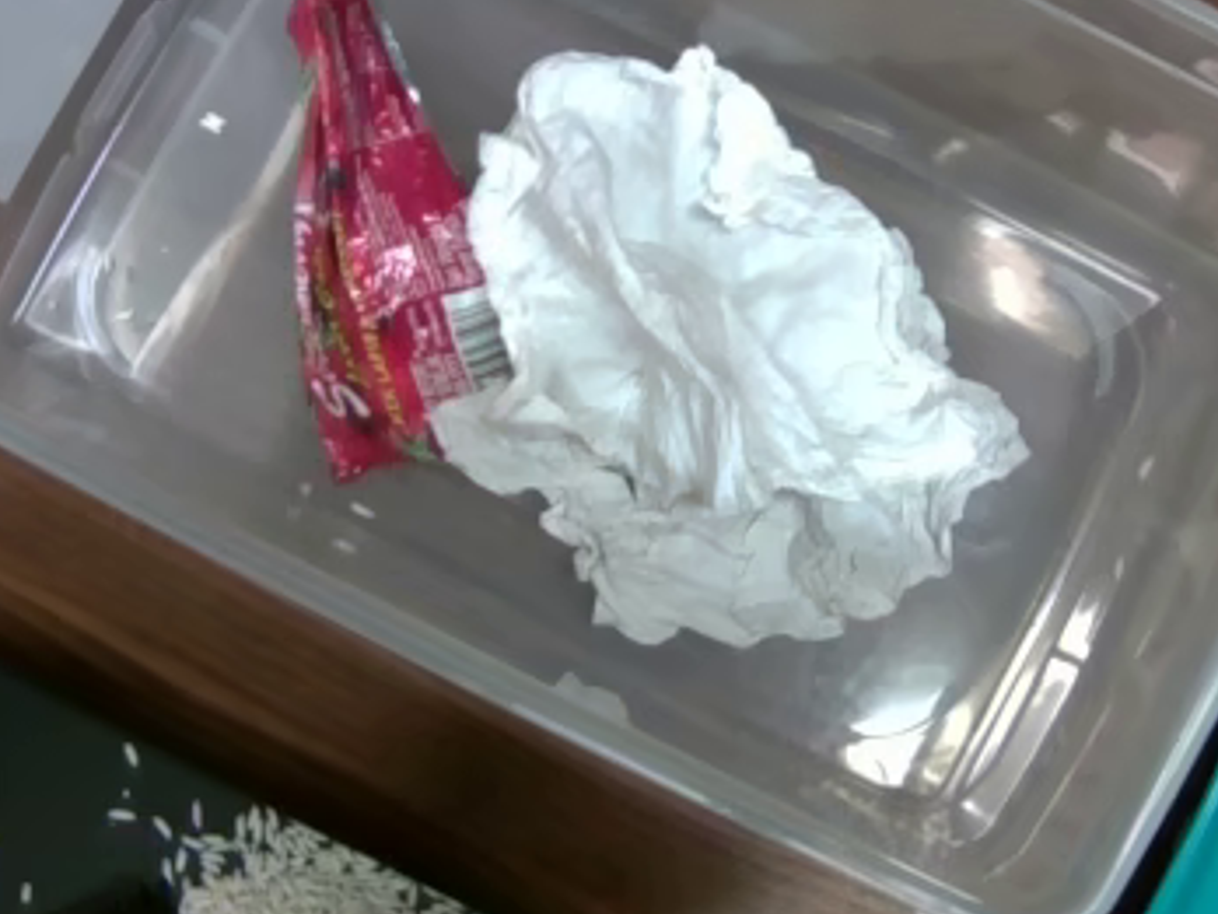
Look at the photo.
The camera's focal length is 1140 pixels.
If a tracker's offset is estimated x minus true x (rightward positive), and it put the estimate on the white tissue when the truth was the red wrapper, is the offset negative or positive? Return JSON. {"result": "positive"}
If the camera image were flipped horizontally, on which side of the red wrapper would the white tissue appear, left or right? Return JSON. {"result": "left"}
